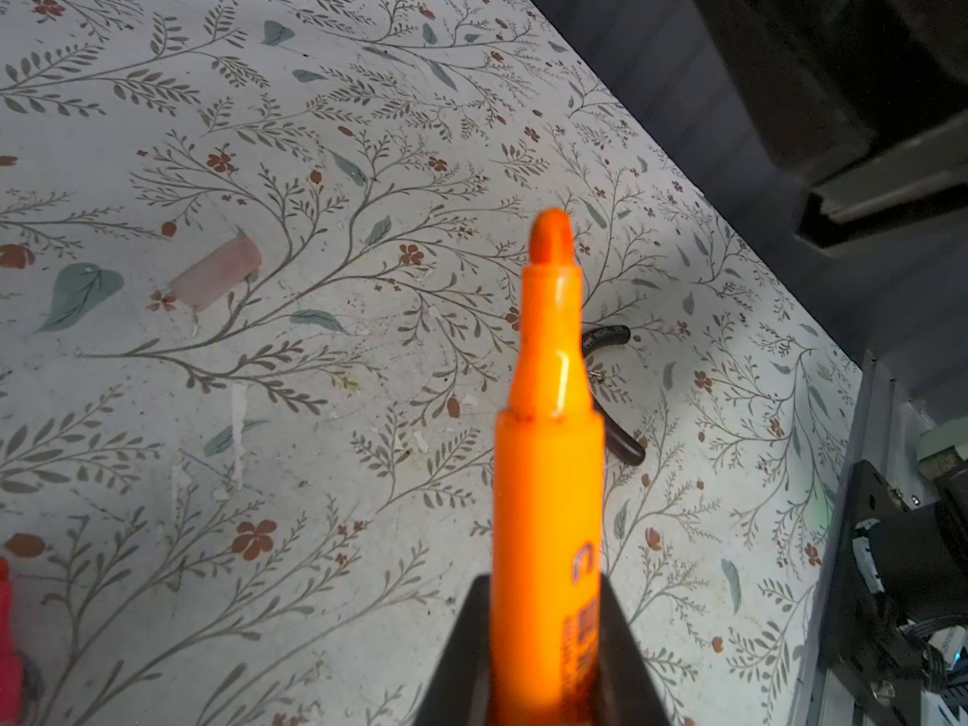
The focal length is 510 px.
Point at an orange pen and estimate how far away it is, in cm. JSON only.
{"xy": [544, 587], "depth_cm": 6.2}
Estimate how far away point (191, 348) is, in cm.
21.1
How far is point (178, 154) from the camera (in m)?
0.257
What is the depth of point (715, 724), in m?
0.246
